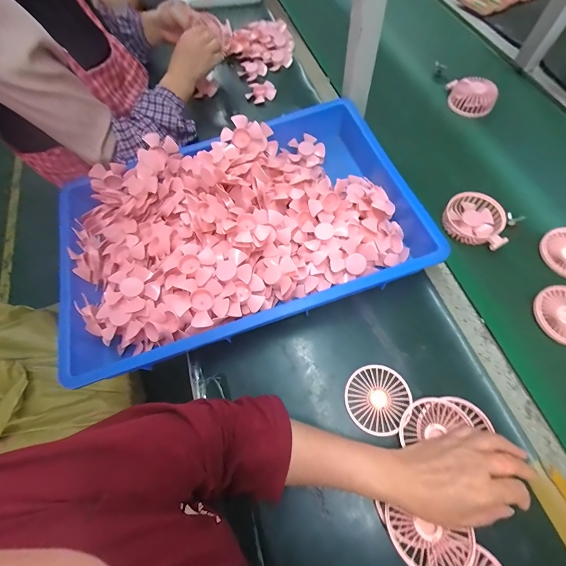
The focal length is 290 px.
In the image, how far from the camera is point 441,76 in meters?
0.67

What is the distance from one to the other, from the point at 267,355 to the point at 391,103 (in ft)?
2.18

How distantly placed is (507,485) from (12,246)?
2.22 meters

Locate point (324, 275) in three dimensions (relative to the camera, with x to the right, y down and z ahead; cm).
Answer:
(6.5, -1.1, 44.8)

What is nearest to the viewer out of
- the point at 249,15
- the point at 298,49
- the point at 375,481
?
the point at 375,481

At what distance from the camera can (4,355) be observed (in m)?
0.86

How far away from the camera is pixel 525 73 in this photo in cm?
65.0

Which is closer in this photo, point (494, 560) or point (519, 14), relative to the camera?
point (494, 560)

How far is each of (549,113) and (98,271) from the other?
953 millimetres

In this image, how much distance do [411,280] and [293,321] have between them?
0.20m

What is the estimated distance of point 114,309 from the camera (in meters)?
0.42

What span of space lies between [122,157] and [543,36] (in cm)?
91.1

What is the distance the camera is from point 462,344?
0.40 meters

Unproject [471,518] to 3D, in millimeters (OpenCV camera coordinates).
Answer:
(195, 243, 295)

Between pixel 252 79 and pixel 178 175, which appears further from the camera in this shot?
pixel 252 79

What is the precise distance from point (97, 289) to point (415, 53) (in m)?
0.85

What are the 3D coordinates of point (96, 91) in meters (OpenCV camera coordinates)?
(-0.377, -0.388, 0.578)

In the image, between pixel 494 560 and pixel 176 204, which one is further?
pixel 176 204

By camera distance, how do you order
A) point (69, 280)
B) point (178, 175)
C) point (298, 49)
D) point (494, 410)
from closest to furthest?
point (494, 410) < point (69, 280) < point (178, 175) < point (298, 49)

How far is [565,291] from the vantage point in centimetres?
42.9

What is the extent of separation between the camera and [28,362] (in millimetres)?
883

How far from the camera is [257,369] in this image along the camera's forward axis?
1.417 ft

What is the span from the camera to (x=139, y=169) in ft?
1.65
